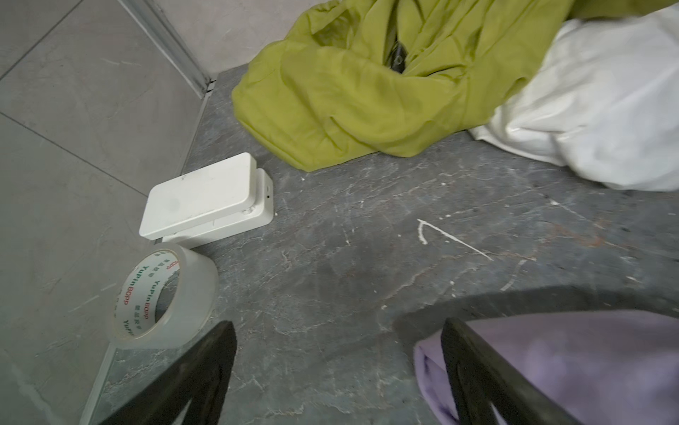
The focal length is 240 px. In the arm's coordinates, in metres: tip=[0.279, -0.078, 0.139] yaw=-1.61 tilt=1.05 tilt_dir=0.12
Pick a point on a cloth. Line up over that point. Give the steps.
Cloth: at (599, 360)
Going straight down, the gripper lands at: (379, 352)
Offset right in the image ≈ 0.116 m
Offset up in the image ≈ -0.006 m
Image right, in the arm's axes = (cos(yaw), sin(yaw)) = (cos(-1.61), sin(-1.61)) = (-0.039, -0.999)
Image up, in the arm's axes = (-sin(yaw), cos(yaw)) = (0.999, -0.039)
Move = offset right × image right + offset up × image up = 0.116 × (-0.039, -0.999) + (-0.006) × (0.999, -0.039) = (-0.011, -0.116) m
Target = tip + move = (0.279, -0.078) + (-0.011, -0.116) = (0.268, -0.194) m
Length of the move = √((-0.011)² + (-0.116)²) = 0.117 m
Lined up before the move (within 0.02 m)? 0.117 ≥ 0.02, so no
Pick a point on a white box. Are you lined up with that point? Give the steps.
White box: at (213, 192)
Going straight down, the gripper lands at: (379, 352)
Offset right in the image ≈ -0.164 m
Offset up in the image ≈ 0.146 m
Image right, in the arm's axes = (cos(yaw), sin(yaw)) = (cos(-1.61), sin(-1.61)) = (-0.039, -0.999)
Image up, in the arm's axes = (-sin(yaw), cos(yaw)) = (0.999, -0.039)
Move = offset right × image right + offset up × image up = -0.164 × (-0.039, -0.999) + 0.146 × (0.999, -0.039) = (0.152, 0.158) m
Target = tip + move = (0.279, -0.078) + (0.152, 0.158) = (0.431, 0.080) m
Length of the move = √(0.152² + 0.158²) = 0.219 m
Lined up (within 0.02 m)? 0.219 ≥ 0.02, so no
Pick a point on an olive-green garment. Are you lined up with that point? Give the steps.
Olive-green garment: at (324, 103)
Going straight down, the gripper lands at: (379, 352)
Offset right in the image ≈ -0.030 m
Offset up in the image ≈ 0.220 m
Image right, in the arm's axes = (cos(yaw), sin(yaw)) = (cos(-1.61), sin(-1.61)) = (-0.039, -0.999)
Image up, in the arm's axes = (-sin(yaw), cos(yaw)) = (0.999, -0.039)
Move = offset right × image right + offset up × image up = -0.030 × (-0.039, -0.999) + 0.220 × (0.999, -0.039) = (0.221, 0.021) m
Target = tip + move = (0.279, -0.078) + (0.221, 0.021) = (0.500, -0.057) m
Length of the move = √(0.221² + 0.021²) = 0.222 m
Lined up (within 0.02 m)? 0.222 ≥ 0.02, so no
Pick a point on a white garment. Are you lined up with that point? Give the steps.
White garment: at (592, 117)
Going straight down, the gripper lands at: (379, 352)
Offset right in the image ≈ 0.193 m
Offset up in the image ≈ 0.148 m
Image right, in the arm's axes = (cos(yaw), sin(yaw)) = (cos(-1.61), sin(-1.61)) = (-0.039, -0.999)
Image up, in the arm's axes = (-sin(yaw), cos(yaw)) = (0.999, -0.039)
Move = offset right × image right + offset up × image up = 0.193 × (-0.039, -0.999) + 0.148 × (0.999, -0.039) = (0.140, -0.199) m
Target = tip + move = (0.279, -0.078) + (0.140, -0.199) = (0.419, -0.277) m
Length of the move = √(0.140² + (-0.199)²) = 0.243 m
Lined up (within 0.02 m)? 0.243 ≥ 0.02, so no
